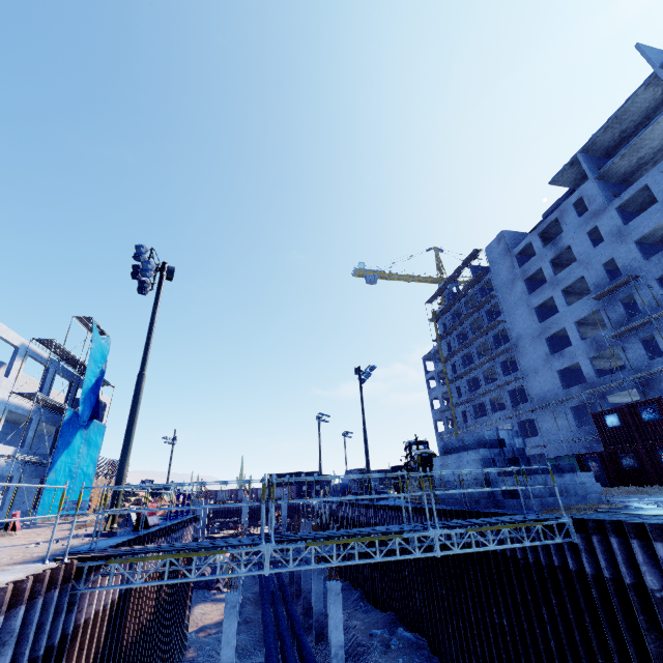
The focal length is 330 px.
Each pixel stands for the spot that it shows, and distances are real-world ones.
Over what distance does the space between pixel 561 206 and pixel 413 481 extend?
35.2 metres

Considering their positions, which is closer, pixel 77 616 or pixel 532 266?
pixel 77 616

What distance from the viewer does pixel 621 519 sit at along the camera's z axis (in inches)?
336

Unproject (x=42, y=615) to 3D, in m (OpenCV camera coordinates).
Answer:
(-4.89, 4.82, 5.61)

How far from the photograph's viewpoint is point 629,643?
24.5ft

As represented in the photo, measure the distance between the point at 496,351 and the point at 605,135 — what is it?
83.6 ft

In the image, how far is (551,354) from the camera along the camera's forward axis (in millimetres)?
37625

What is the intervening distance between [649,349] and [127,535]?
41.1 m

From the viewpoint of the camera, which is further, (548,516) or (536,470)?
(536,470)

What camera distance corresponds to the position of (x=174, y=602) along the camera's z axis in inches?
610

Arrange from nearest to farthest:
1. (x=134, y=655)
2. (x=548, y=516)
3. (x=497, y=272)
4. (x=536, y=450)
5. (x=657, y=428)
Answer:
1. (x=548, y=516)
2. (x=134, y=655)
3. (x=657, y=428)
4. (x=536, y=450)
5. (x=497, y=272)

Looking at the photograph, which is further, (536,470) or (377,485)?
(377,485)

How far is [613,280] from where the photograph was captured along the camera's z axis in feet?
102

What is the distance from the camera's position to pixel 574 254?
35281mm

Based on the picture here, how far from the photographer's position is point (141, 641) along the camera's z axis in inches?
425

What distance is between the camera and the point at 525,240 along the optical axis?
41938 mm

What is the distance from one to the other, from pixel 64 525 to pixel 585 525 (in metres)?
21.3

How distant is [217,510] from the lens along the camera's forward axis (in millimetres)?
63312

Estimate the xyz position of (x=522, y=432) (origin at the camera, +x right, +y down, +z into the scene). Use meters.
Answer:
(24.22, 12.80, 42.00)

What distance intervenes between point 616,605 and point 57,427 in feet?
119

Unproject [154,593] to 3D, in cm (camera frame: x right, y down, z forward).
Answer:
(-645, 956, 1211)

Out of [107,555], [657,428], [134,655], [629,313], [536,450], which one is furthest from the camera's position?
[536,450]

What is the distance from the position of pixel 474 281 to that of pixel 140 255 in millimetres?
46410
